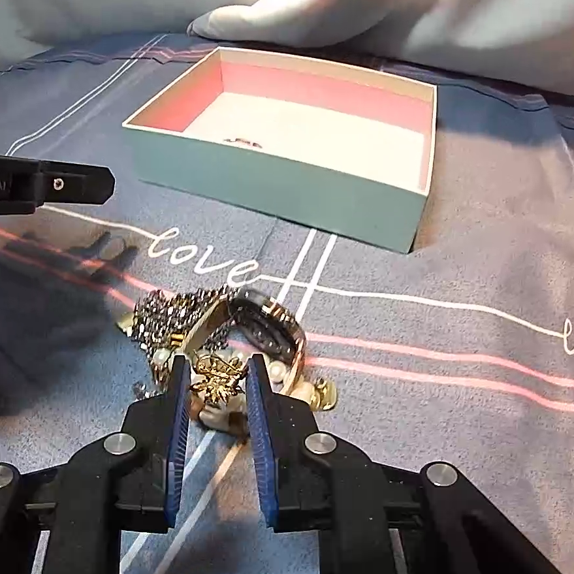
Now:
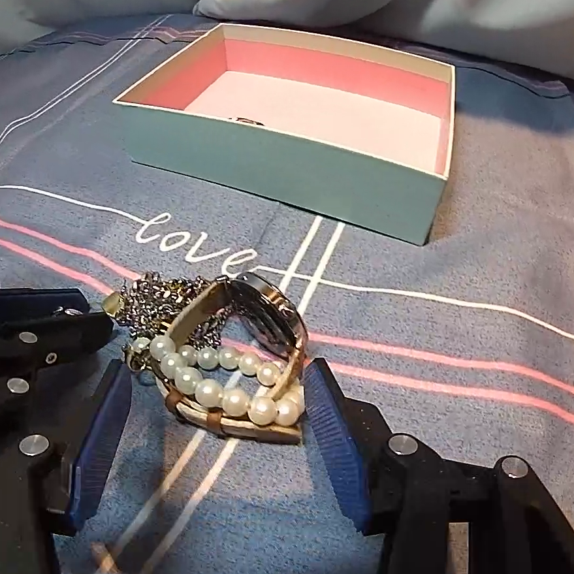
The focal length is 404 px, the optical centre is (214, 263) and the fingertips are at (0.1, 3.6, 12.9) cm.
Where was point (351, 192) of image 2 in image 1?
[342, 207]
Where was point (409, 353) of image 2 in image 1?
[397, 349]
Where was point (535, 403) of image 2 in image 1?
[512, 389]
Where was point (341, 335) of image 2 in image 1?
[336, 335]
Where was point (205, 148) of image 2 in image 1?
[207, 168]
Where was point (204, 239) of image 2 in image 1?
[210, 252]
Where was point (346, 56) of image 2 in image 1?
[335, 78]
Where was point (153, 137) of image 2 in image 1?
[158, 158]
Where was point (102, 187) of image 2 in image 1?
[113, 205]
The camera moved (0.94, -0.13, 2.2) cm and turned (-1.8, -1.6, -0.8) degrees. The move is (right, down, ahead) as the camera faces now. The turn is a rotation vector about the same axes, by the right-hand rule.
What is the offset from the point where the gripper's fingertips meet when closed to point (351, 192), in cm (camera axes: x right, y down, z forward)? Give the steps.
Same point in image 1: (342, 207)
Lens distortion: small
With the camera's turn undone = (342, 207) rotated by (1.8, 1.6, 0.8) degrees = (356, 195)
Parallax in x = 356 - 351 = 5 px, too small to triangulate
Depth by eye ≈ 19.5 cm
Right of the camera ≈ 7.0 cm
Down from the camera ≈ -3.6 cm
Offset = (right, down, depth) - fingertips = (7.0, -3.6, 19.5) - (0.1, 3.6, 12.9) = (6.9, -7.2, 6.6) cm
Between the fingers? no
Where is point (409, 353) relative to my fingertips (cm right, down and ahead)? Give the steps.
Same point in image 1: (397, 349)
Lens distortion: large, but it has little effect on this depth
With the camera's turn undone = (397, 349) rotated by (1.8, 1.6, 0.8) degrees = (408, 339)
Parallax in y = 339 - 353 = -14 px
Pixels from centre = 339 - 263 = 76 px
Depth = (focal length × move down - pixels from centre × move ahead) / parallax = (404 × (-0.13) - 76 × 2.2) / (-14) = (-52.52 - 167.2) / (-14) = -219.72 / (-14) = 15.7 cm
Right of the camera ≈ 8.4 cm
Down from the camera ≈ 3.9 cm
Offset = (right, down, depth) - fingertips = (8.4, 3.9, 15.7) - (0.1, 3.6, 12.9) = (8.3, 0.3, 2.8) cm
Between the fingers? no
